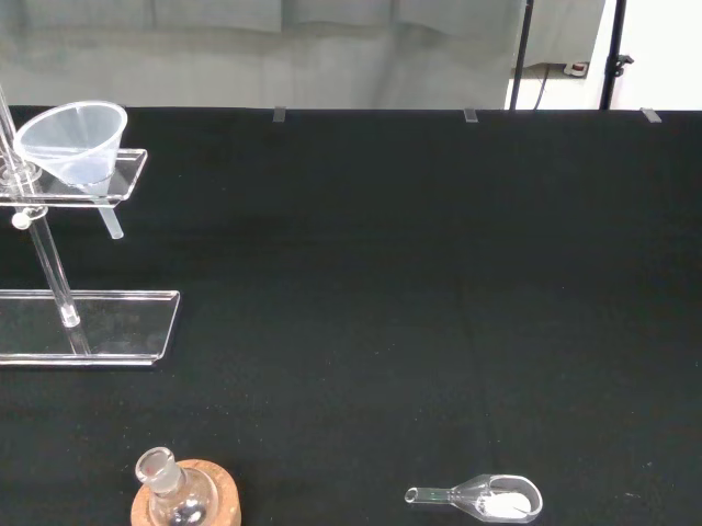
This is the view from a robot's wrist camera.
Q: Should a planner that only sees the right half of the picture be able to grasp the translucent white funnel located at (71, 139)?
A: no
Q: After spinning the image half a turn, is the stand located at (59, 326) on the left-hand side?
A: no
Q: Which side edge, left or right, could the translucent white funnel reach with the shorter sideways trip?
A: left
